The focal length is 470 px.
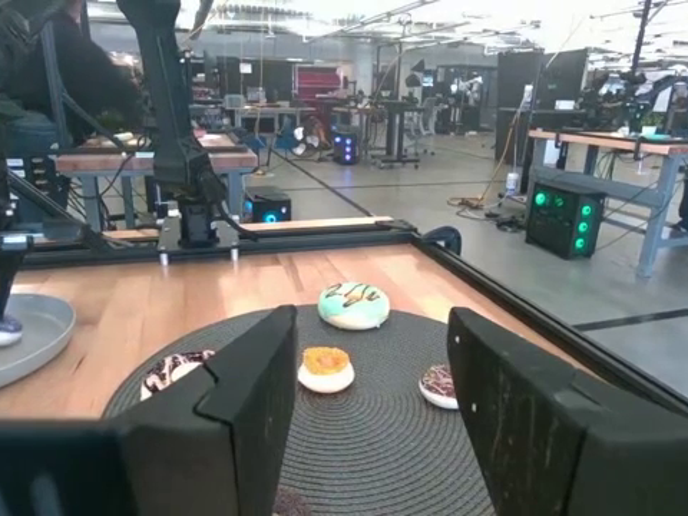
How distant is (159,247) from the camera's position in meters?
0.71

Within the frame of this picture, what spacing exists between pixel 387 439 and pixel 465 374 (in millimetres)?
281

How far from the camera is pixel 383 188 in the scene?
4.11 m

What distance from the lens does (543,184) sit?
315.0 centimetres

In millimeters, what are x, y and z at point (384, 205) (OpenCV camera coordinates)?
(310, -401, 3609)

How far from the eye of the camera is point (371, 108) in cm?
451.8

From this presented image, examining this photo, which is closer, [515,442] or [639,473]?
[639,473]

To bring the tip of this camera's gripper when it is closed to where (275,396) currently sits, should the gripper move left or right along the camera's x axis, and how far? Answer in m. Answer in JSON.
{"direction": "left", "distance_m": 0.019}

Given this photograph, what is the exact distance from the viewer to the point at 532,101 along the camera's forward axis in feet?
10.64

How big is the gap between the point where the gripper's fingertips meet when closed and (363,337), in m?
0.40

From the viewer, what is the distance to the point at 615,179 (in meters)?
3.01

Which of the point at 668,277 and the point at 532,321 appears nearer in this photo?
the point at 532,321

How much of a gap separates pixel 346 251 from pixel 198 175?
26.2 centimetres

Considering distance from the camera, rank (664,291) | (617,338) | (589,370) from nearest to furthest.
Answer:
(589,370), (617,338), (664,291)

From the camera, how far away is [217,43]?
4.35m

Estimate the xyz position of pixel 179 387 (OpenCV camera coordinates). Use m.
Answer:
(-0.024, 0.019, 0.067)

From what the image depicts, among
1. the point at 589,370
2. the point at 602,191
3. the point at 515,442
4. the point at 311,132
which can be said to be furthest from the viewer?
the point at 311,132

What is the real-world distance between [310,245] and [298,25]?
4.18m

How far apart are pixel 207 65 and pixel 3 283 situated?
4265 millimetres

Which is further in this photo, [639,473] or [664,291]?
[664,291]

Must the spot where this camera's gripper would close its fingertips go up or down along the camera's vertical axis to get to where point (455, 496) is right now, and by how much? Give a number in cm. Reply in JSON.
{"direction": "down", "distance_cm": 13.6}

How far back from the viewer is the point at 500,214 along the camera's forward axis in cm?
371.4

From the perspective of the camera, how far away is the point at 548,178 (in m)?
3.22

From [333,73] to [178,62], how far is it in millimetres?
4065

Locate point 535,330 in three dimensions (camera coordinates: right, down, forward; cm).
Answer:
(21.4, 8.1, 53.1)

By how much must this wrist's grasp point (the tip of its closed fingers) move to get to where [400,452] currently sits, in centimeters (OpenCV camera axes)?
(3.4, 12.2, 23.0)

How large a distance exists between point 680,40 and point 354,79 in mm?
2559
